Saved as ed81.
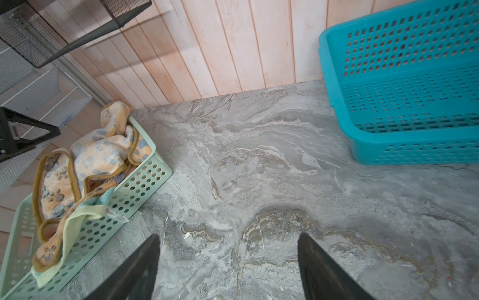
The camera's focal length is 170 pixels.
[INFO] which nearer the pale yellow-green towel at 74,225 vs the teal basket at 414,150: teal basket
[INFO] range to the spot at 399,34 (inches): 11.6
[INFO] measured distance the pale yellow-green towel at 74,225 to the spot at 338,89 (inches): 17.5
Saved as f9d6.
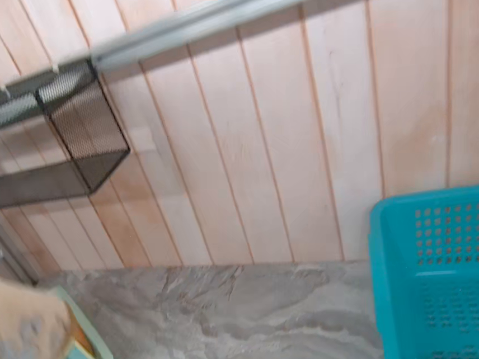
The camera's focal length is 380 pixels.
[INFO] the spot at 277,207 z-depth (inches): 23.2
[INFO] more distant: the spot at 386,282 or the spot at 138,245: spot at 138,245
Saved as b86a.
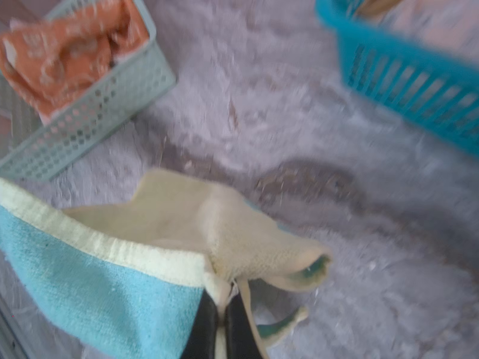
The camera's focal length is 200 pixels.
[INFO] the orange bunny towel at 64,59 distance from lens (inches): 12.8
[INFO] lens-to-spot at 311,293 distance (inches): 8.5
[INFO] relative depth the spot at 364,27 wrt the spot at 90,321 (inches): 2.0
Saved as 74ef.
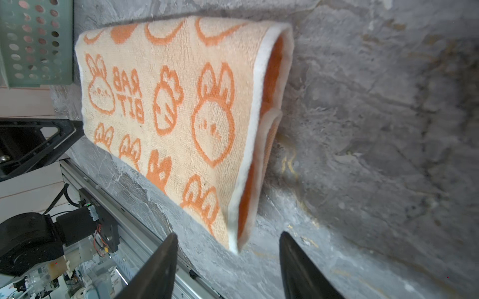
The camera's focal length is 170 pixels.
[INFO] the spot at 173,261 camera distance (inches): 3.4
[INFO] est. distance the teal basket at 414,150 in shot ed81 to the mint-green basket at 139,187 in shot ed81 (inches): 17.5
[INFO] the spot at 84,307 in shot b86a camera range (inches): 4.5
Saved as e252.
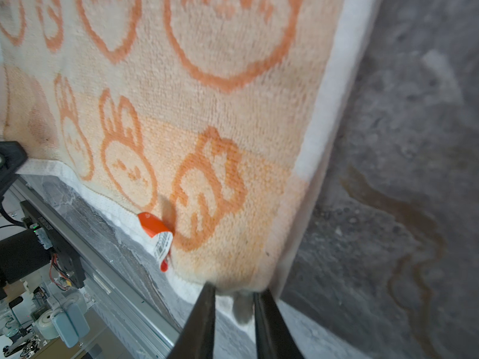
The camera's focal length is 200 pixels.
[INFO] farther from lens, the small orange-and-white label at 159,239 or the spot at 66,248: spot at 66,248
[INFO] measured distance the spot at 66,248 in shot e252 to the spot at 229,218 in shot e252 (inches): 12.6
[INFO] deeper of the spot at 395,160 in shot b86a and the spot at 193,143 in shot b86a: spot at 193,143 in shot b86a
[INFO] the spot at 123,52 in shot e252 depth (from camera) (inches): 3.2
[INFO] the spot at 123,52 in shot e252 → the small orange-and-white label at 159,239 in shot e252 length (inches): 3.5
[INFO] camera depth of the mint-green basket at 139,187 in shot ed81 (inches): 14.0
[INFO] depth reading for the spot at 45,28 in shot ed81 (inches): 17.4
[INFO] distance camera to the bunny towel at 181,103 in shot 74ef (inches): 5.0
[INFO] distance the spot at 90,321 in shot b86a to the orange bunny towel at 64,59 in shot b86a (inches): 16.4
